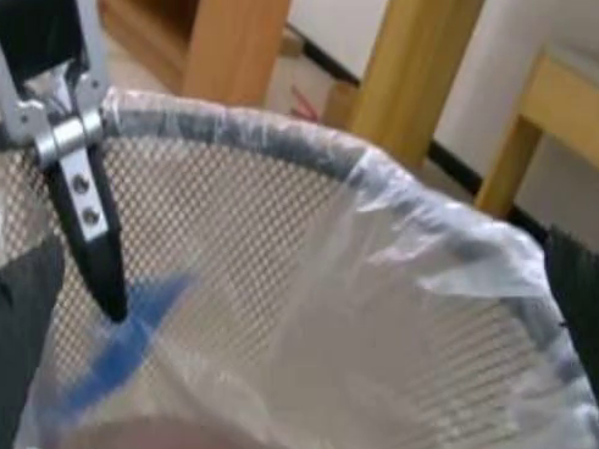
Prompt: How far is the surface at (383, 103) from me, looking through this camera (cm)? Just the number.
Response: 157

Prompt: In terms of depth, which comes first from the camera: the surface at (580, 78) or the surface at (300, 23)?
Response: surface at (580, 78)

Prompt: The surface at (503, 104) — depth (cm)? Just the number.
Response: 175

